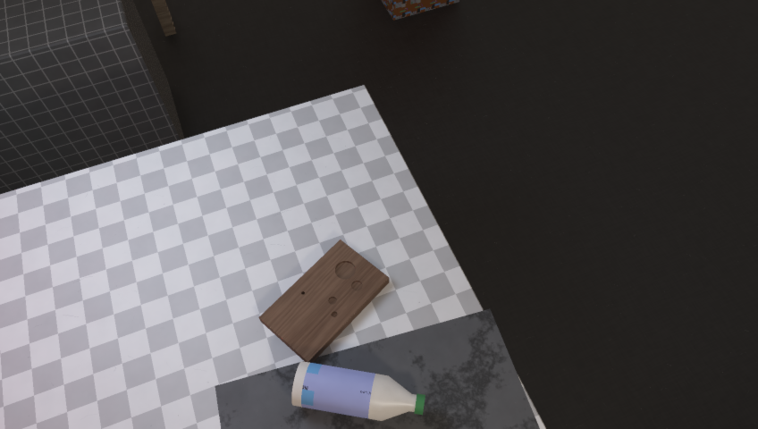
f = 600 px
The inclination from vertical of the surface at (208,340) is 90°.
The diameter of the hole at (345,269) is 37 millimetres.
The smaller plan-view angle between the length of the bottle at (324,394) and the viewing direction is 78°.
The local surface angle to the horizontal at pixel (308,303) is 0°.
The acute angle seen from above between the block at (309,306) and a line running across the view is 49°.
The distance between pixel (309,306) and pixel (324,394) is 173 millimetres.
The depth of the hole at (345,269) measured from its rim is 6 millimetres.
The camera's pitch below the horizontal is 58°.
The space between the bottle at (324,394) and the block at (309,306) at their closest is 9 millimetres.
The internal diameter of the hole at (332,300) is 15 millimetres.
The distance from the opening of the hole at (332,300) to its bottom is 5 millimetres.
